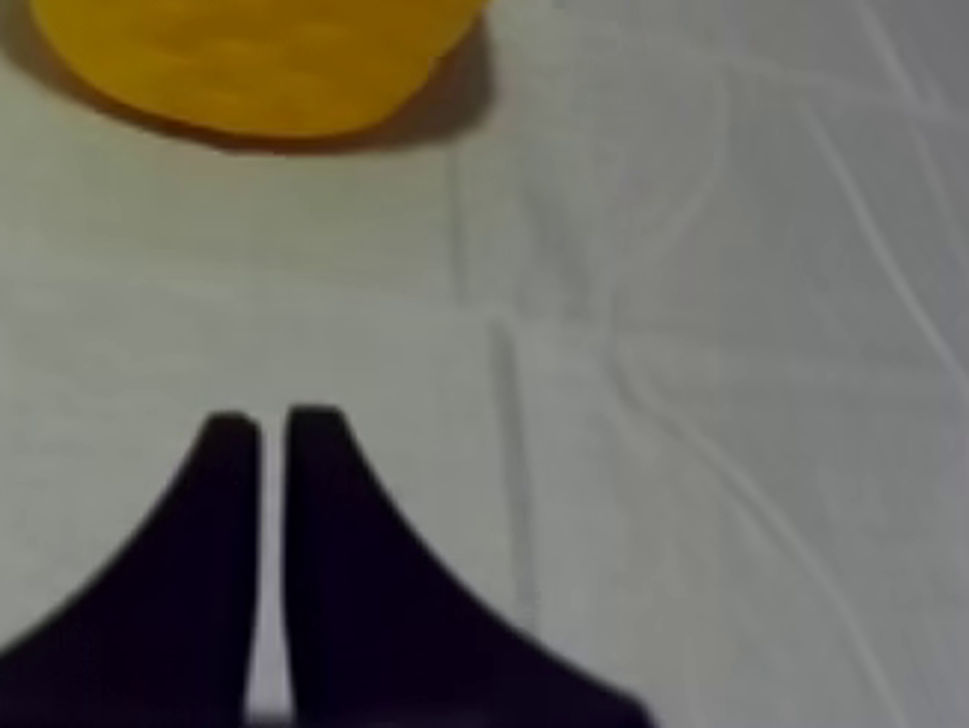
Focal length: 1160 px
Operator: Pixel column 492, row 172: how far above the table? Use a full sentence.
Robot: Relative to the table, the height of pixel column 492, row 172 is 0.000 m.
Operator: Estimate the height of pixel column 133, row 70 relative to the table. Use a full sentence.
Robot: Relative to the table, the height of pixel column 133, row 70 is 0.025 m.
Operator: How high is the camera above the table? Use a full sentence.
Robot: The lens's height over the table is 0.266 m.
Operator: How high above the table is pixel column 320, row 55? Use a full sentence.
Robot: Pixel column 320, row 55 is 0.048 m above the table.
